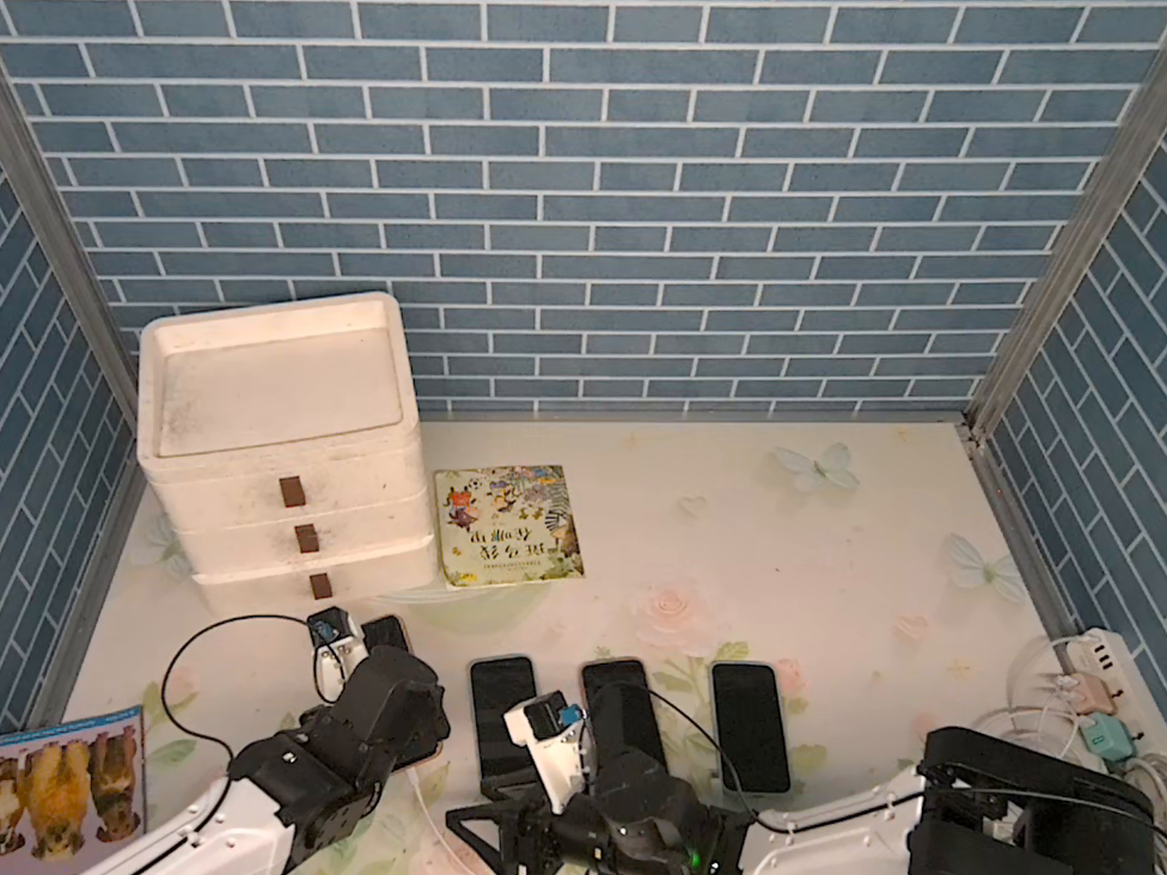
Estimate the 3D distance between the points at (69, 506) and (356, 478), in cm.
43.3
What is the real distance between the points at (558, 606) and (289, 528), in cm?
32.3
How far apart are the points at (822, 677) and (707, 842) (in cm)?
35.6
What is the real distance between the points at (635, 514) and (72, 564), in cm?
70.3
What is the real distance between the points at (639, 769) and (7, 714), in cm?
71.1
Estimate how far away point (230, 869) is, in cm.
53.1
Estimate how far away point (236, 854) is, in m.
0.54
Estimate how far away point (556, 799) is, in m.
0.73
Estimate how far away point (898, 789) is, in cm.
53.3
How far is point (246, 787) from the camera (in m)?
0.58
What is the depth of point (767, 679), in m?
0.97
